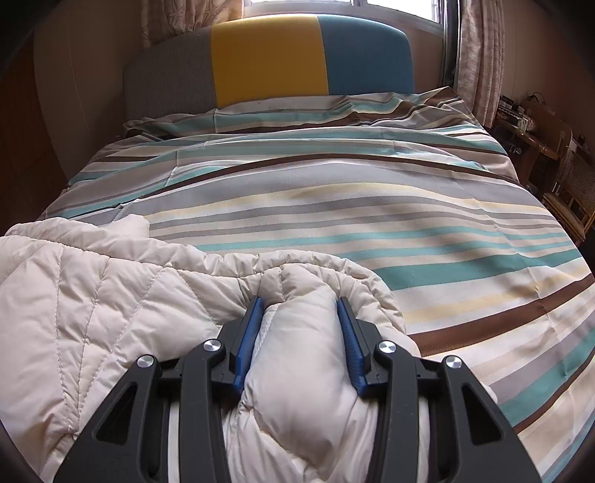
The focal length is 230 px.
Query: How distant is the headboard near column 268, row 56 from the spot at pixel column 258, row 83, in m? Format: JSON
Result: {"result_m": 0.108}
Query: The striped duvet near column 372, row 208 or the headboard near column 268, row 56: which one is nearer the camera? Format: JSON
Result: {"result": "striped duvet"}
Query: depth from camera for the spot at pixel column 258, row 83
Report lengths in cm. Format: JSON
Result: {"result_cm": 59.5}
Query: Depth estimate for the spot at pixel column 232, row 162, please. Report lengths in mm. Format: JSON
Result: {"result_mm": 352}
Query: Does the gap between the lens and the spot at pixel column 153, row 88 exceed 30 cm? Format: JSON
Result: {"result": true}
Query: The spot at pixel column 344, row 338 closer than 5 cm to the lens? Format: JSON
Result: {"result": false}
